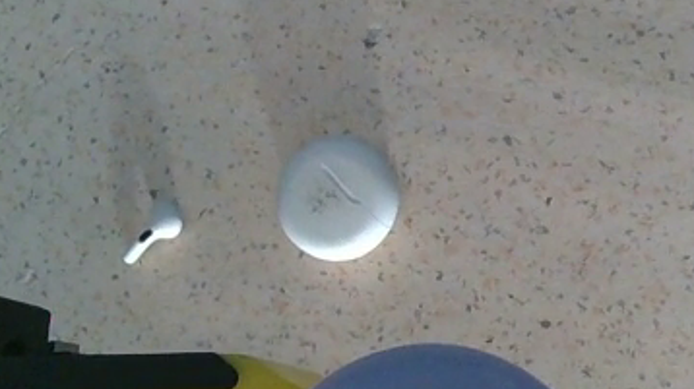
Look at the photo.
To bring the white earbud @ column 165, row 217 to the round white puck @ column 338, row 186, is the motion to the right or to the left in the image? Answer in JSON.
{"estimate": "right"}
is a 0.02 meters opening between the fingers wide enough for the round white puck @ column 338, row 186? Answer in JSON.
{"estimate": false}
